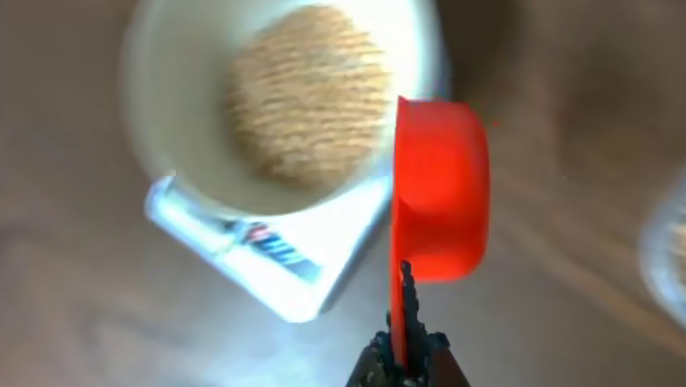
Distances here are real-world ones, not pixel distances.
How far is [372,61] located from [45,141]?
0.972 feet

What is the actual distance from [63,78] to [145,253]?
168mm

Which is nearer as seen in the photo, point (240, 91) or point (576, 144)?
point (576, 144)

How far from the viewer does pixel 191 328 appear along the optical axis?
0.379 m

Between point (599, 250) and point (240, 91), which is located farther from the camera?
point (240, 91)

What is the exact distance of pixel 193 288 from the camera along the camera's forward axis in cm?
38.2

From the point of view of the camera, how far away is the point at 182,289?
38.5cm

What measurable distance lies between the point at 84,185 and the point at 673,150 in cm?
43.3

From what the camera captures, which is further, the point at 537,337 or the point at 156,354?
the point at 156,354

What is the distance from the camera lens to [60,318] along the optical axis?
1.366ft

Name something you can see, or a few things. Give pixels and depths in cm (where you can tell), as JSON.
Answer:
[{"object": "red scoop", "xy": [442, 191]}, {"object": "bowl", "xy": [174, 39], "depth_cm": 30.6}]

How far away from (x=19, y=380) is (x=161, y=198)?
0.201 m

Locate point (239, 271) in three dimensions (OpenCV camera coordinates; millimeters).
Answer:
(-72, 55, 356)

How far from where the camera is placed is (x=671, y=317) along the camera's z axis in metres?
0.281

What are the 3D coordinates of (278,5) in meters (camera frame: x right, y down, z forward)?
(-0.040, -0.121, 0.326)

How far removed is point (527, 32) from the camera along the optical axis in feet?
1.060

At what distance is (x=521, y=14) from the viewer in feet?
1.068

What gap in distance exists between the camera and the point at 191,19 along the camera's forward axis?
0.310 m
